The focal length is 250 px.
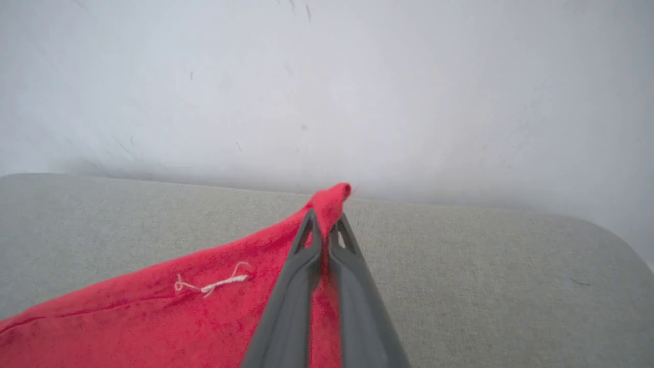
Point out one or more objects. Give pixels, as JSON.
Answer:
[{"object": "loose white thread", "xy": [212, 286]}]

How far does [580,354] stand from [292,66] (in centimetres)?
42.8

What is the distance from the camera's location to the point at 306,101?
35.8cm

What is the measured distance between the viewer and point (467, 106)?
0.320m

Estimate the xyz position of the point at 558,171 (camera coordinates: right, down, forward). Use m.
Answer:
(0.352, -0.016, 0.368)

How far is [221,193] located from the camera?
0.375 m

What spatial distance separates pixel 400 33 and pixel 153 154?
514 mm

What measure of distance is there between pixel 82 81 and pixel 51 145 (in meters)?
0.301

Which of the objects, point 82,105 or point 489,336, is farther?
point 82,105

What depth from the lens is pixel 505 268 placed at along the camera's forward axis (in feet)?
0.905

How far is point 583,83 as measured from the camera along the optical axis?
0.891 ft

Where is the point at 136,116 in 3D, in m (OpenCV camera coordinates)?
(-0.339, -0.119, 0.444)

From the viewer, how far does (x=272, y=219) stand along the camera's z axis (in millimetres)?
331

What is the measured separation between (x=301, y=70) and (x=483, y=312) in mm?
341

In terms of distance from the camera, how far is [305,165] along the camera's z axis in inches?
18.05

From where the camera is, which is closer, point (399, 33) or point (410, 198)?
point (399, 33)

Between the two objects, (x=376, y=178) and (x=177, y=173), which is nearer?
(x=376, y=178)

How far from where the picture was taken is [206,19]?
0.297 m
